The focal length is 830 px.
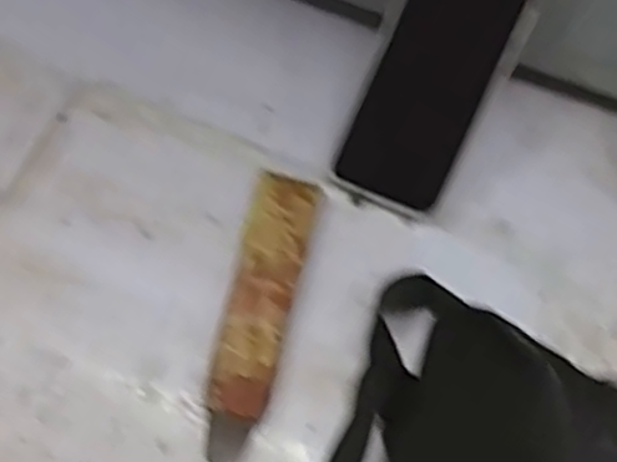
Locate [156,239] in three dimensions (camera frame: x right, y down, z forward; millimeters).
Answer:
(-92, 6, 492)

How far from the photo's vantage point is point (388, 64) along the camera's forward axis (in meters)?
0.520

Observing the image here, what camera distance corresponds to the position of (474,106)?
0.520 m

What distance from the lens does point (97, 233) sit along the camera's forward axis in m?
0.486

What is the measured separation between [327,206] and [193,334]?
117 millimetres

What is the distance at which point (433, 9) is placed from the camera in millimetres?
514

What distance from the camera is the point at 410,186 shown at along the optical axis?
52.4cm

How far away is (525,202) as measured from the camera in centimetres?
54.1

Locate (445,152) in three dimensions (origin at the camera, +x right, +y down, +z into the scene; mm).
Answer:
(83, -46, 522)

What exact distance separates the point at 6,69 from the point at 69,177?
99mm

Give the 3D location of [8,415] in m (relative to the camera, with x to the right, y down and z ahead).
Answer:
(-0.161, 0.098, 0.425)

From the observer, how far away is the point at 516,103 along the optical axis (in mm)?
571

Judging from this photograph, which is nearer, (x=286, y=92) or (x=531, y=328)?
(x=531, y=328)

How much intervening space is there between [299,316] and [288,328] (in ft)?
0.033

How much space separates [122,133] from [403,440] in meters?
0.254

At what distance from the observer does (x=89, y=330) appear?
458 millimetres

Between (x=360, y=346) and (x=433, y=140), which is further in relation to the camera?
(x=433, y=140)

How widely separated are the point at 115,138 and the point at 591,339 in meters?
0.312

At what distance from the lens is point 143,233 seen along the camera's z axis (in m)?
0.492

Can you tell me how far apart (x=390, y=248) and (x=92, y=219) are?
180 millimetres

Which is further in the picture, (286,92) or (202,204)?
(286,92)
